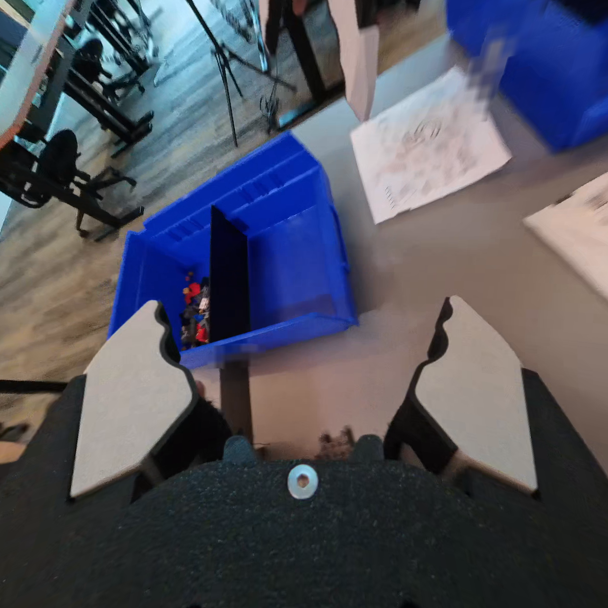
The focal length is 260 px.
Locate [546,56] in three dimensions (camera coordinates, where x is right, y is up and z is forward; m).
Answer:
(0.204, 0.209, 0.215)

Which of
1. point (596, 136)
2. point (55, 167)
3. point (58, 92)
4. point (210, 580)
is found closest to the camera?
point (210, 580)

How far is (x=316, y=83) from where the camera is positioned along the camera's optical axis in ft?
4.548

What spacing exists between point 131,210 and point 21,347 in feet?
4.892

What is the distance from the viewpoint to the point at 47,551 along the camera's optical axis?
0.148ft

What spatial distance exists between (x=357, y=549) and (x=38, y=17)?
4.094 metres

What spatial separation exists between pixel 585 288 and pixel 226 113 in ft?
7.739

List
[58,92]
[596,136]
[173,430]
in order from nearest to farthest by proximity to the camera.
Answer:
[173,430], [596,136], [58,92]

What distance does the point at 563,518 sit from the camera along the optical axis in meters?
0.048

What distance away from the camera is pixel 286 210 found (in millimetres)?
366

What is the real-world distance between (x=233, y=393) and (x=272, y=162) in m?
0.291

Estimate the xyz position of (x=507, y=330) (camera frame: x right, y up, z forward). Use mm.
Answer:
(184, -24, 231)

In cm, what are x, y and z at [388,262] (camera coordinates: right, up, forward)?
(9.8, 4.9, 29.9)

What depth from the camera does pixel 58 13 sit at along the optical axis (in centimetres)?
180.1

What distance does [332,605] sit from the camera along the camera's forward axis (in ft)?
0.120

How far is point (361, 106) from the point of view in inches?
7.91

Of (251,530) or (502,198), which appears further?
(502,198)

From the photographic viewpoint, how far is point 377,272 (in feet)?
0.987

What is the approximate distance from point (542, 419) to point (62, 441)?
0.117m

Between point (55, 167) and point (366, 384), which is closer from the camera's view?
point (366, 384)

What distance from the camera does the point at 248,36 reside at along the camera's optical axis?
1677 millimetres

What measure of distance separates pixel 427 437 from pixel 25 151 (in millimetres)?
3137
